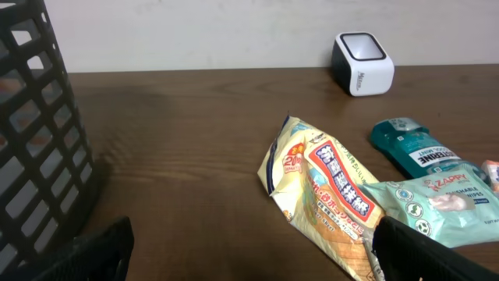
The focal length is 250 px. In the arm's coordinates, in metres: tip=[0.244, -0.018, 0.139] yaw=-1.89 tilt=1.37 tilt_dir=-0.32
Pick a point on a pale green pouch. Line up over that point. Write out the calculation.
Pale green pouch: pixel (444, 203)
Spot straight below the gripper: below the picture
Offset right in the picture ≈ 0.172 m
Offset up in the picture ≈ 0.087 m
Picture right, in the arm's axes = (cos(yaw), sin(yaw)) = (cos(-1.89), sin(-1.89)) = (-0.314, -0.949)
Picture up, in the arm's axes = (-sin(yaw), cos(yaw)) = (0.949, -0.314)
Move = offset right * picture right + offset up * picture up = 0.172 * (-0.314, -0.949) + 0.087 * (0.949, -0.314) = (0.029, -0.191) m
Target = tip + move = (0.244, -0.018) + (0.029, -0.191) = (0.273, -0.209) m
Length of the move = sqrt(0.029^2 + (-0.191)^2) = 0.193 m
Already lined up (within 0.02 m)? 0.193 >= 0.02, so no
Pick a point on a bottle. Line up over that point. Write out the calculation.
Bottle: pixel (415, 151)
Spot straight below the gripper: below the picture
Offset right in the picture ≈ 0.203 m
Offset up in the picture ≈ 0.183 m
Picture right, in the arm's axes = (cos(yaw), sin(yaw)) = (cos(-1.89), sin(-1.89)) = (-0.314, -0.949)
Picture up, in the arm's axes = (-sin(yaw), cos(yaw)) = (0.949, -0.314)
Move = offset right * picture right + offset up * picture up = 0.203 * (-0.314, -0.949) + 0.183 * (0.949, -0.314) = (0.110, -0.250) m
Target = tip + move = (0.244, -0.018) + (0.110, -0.250) = (0.354, -0.268) m
Length of the move = sqrt(0.110^2 + (-0.250)^2) = 0.273 m
Already lined up (within 0.02 m)? 0.273 >= 0.02, so no
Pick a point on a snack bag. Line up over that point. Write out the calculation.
Snack bag: pixel (310, 172)
Spot straight below the gripper: below the picture
Offset right in the picture ≈ 0.060 m
Offset up in the picture ≈ 0.126 m
Picture right, in the arm's axes = (cos(yaw), sin(yaw)) = (cos(-1.89), sin(-1.89)) = (-0.314, -0.949)
Picture up, in the arm's axes = (-sin(yaw), cos(yaw)) = (0.949, -0.314)
Move = offset right * picture right + offset up * picture up = 0.060 * (-0.314, -0.949) + 0.126 * (0.949, -0.314) = (0.101, -0.097) m
Target = tip + move = (0.244, -0.018) + (0.101, -0.097) = (0.345, -0.115) m
Length of the move = sqrt(0.101^2 + (-0.097)^2) = 0.140 m
Already lined up (within 0.02 m)? 0.140 >= 0.02, so no
